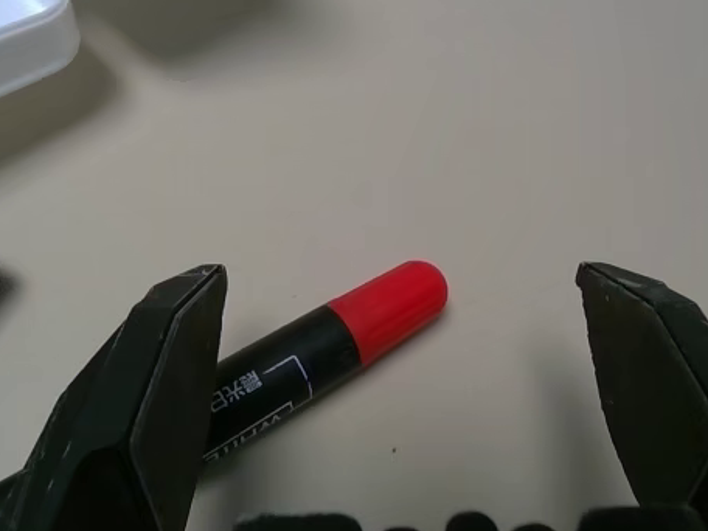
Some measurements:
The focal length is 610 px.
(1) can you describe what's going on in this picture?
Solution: a marker with a black body and a red end is lying at an angle on a plain, pale surface. dark gripper fingers reach in from both sides, with the left one covering part of the marker. a bit of something white pokes in at the edge of the view.
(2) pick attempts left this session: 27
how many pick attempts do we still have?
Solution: 27 pick attempts
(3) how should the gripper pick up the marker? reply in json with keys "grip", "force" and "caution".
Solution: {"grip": "close across the narrow width of the body, lined up with its angle", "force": "light but firm", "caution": "it's rounded and could roll, and pulling on the end might take the cap off"}
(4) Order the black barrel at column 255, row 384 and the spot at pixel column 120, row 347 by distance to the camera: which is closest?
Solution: That would be the spot at pixel column 120, row 347.
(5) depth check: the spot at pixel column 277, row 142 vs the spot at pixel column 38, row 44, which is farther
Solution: The spot at pixel column 277, row 142 lies farther out.
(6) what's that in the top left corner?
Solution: it's the corner of a white, plastic-looking container or tray.
